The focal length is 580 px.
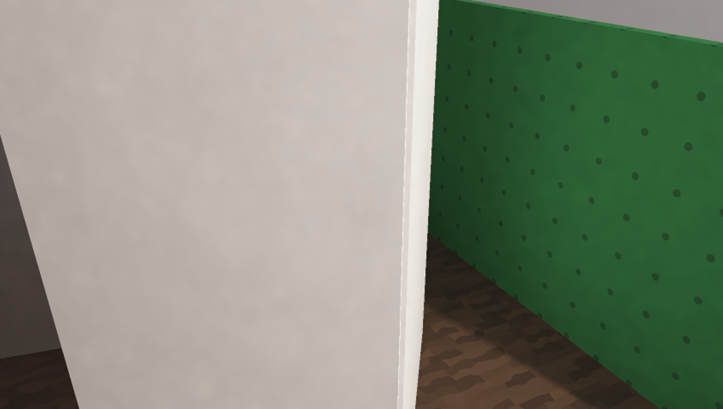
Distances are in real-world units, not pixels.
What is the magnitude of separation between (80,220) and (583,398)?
0.64 meters

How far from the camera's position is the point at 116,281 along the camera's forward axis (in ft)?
1.33

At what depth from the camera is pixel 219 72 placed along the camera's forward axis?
0.33 metres

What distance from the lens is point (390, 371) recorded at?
40.4cm

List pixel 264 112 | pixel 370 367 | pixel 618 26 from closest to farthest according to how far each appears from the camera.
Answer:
pixel 264 112 → pixel 370 367 → pixel 618 26

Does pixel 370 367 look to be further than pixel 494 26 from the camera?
No

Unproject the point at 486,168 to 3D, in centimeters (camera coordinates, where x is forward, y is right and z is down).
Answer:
(94.5, 20.2, -5.9)

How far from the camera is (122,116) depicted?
350 mm

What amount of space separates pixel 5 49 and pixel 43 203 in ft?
0.33

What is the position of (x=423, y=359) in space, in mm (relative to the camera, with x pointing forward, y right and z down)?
(819, 87, 217)

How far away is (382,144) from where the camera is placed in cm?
33.3

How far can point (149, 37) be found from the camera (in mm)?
327

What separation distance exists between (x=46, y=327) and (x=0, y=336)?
5.8 cm

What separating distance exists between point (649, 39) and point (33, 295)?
83.5cm

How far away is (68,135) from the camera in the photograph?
14.24 inches

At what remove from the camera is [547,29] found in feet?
2.52

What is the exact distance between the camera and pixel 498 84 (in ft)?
2.88

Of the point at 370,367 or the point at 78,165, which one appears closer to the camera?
the point at 78,165

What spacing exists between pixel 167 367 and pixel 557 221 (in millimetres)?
583

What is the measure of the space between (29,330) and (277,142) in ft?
2.17

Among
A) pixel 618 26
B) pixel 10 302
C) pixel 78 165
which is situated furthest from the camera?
pixel 10 302

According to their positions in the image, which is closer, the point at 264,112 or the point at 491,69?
the point at 264,112

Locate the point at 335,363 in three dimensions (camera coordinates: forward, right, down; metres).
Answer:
(0.408, -0.018, 0.111)
